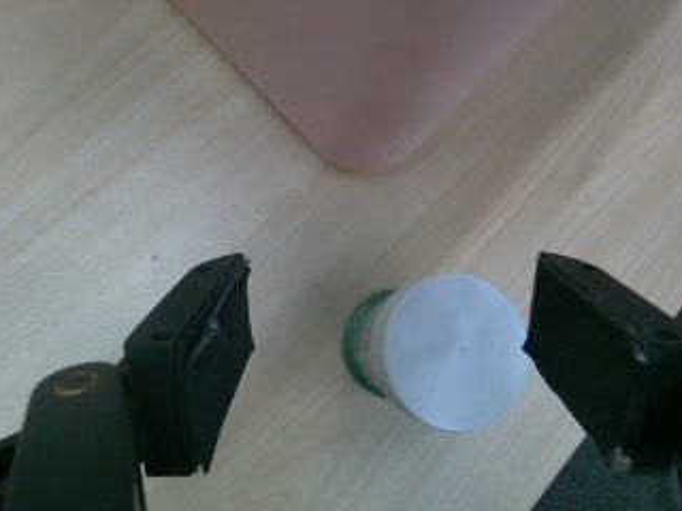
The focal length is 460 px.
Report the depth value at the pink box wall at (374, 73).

11.6 centimetres

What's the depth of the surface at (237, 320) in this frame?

9.3 centimetres

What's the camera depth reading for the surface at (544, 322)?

9.4 centimetres

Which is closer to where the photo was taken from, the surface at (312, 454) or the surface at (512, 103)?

the surface at (312, 454)

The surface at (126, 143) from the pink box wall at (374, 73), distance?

9.6 centimetres

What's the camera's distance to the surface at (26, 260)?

15.1 centimetres

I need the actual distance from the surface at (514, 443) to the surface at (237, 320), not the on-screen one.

13.5 centimetres

